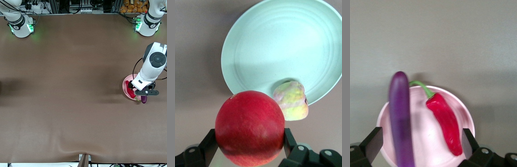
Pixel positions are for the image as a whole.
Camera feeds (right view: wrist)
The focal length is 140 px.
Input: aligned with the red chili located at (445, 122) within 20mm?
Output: No
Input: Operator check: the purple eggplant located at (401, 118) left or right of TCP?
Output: Left
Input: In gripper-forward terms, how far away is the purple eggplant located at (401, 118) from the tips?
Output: 6.8cm
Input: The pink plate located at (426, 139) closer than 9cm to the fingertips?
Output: No
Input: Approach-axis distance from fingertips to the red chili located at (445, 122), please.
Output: 8.2cm
